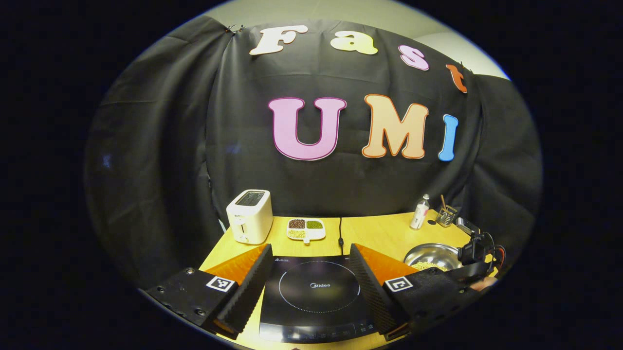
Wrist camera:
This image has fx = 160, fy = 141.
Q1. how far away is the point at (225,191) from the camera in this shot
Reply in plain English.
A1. Depth: 698 mm.

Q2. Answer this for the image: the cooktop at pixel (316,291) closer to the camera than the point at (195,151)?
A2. Yes.

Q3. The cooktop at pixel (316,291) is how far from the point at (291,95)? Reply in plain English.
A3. Around 775 mm.

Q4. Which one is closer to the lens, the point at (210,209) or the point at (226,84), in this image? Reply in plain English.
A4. It looks like the point at (226,84) is nearer.

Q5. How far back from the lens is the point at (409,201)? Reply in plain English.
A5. About 699 mm from the camera.

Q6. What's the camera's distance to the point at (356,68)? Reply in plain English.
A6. Estimated at 520 mm.

